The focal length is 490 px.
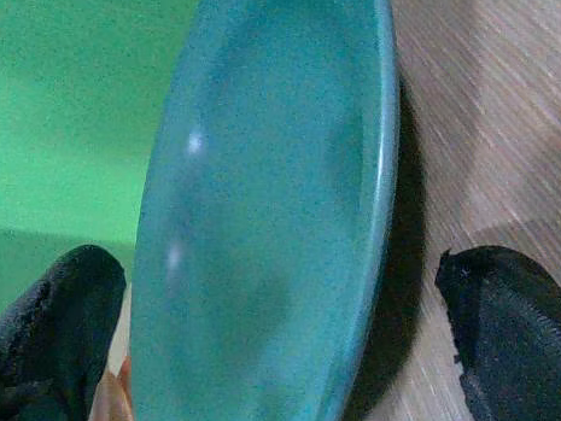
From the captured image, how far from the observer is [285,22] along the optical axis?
0.169 m

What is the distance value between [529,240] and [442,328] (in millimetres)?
27

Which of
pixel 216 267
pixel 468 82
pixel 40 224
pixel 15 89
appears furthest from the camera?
pixel 40 224

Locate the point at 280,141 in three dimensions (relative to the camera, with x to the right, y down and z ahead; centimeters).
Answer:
(0.0, -2.4, 17.6)

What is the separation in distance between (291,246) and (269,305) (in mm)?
22

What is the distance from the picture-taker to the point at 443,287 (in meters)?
0.099

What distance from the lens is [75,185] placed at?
1.316 feet

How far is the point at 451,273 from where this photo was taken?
96 millimetres

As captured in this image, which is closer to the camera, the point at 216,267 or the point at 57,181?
the point at 216,267

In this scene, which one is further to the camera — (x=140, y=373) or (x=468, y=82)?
(x=140, y=373)

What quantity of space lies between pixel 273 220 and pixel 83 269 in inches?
3.76

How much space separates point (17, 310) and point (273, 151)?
0.400ft

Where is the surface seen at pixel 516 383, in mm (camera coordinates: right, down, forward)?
(37, 27, 80)

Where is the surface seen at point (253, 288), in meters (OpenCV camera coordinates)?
(-0.010, 0.029, 0.180)

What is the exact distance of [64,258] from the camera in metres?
0.090

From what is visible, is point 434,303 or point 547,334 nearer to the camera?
point 547,334

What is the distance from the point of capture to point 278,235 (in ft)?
0.558

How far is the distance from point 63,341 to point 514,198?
96 mm

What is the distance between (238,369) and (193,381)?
0.129 feet

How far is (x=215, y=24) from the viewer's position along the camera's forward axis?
0.729ft

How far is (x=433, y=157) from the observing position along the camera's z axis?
0.437 feet

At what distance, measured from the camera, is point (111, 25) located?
31.1 cm

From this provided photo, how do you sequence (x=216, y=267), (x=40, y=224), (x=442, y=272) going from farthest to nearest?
(x=40, y=224)
(x=216, y=267)
(x=442, y=272)
